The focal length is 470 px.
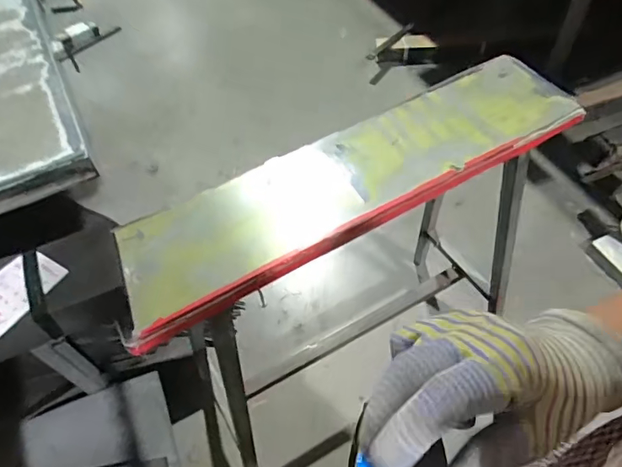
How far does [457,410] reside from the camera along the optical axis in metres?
0.210

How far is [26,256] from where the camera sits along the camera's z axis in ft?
2.002

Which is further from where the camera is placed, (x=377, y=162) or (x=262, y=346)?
(x=262, y=346)

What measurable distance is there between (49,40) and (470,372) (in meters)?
1.155

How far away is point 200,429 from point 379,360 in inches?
22.28

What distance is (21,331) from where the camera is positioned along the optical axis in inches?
22.37

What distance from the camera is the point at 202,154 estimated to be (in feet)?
7.009

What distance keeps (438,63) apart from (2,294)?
7.462 ft

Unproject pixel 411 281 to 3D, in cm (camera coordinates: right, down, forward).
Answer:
(35.0, 16.8, 165.0)

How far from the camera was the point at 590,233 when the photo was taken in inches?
64.32

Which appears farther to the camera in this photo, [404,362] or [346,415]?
[346,415]

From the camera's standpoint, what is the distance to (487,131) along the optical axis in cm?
78.4

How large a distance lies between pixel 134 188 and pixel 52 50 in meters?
0.578

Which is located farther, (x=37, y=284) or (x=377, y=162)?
(x=377, y=162)

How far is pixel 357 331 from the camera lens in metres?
1.271

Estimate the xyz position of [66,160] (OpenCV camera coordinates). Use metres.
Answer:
(-0.400, -0.119, 0.776)

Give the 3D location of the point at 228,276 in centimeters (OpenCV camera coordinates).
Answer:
(-11.8, 6.2, 68.1)

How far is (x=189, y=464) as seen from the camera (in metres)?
1.263

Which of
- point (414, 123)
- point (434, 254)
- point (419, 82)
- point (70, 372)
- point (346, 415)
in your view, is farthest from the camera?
point (419, 82)

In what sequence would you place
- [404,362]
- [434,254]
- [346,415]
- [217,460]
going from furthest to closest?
[434,254] → [346,415] → [217,460] → [404,362]

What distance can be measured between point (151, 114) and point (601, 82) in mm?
1874

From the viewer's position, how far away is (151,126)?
2000 mm

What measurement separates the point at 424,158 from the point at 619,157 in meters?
1.420
